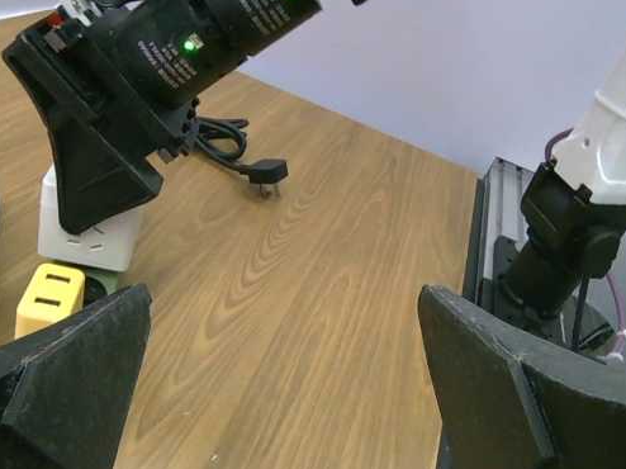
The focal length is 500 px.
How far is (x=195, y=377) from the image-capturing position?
0.340m

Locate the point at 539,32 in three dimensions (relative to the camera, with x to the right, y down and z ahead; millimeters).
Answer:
(299, -267, 659)

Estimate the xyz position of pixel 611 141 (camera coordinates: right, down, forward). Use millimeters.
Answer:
(232, -73, 388)

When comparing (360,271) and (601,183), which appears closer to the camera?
(601,183)

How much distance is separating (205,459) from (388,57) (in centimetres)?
61.6

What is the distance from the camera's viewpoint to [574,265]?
0.445 m

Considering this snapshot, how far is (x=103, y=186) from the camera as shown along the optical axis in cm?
28.5

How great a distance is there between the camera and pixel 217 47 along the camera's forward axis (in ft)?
0.845

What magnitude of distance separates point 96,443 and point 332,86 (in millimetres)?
732

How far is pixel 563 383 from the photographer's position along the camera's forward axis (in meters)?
0.074

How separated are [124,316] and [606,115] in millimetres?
398

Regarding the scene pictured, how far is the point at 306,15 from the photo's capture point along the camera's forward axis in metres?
0.255

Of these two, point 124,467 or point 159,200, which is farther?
point 159,200

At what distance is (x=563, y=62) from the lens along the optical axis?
2.195 feet

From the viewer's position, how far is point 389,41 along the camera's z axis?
72.2 cm

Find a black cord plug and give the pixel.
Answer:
(264, 170)

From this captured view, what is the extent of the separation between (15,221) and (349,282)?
292mm

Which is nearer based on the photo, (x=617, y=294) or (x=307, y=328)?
(x=307, y=328)
